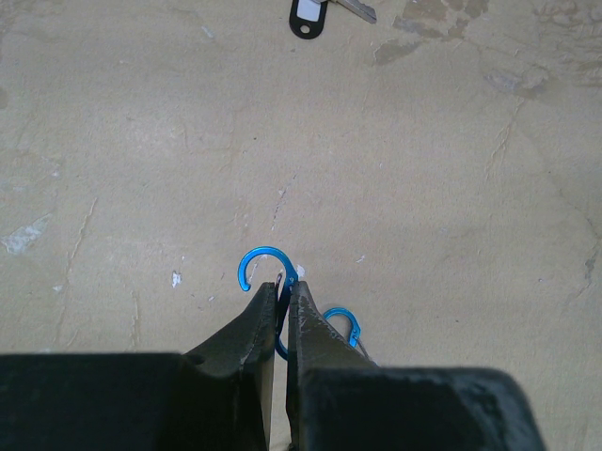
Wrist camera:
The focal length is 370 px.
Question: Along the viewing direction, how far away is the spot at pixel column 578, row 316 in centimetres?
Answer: 23.1

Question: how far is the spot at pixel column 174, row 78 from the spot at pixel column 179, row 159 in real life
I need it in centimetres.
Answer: 5.0

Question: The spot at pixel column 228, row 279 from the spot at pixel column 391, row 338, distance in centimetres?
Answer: 10.3

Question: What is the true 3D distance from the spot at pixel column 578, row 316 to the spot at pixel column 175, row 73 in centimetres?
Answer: 29.4

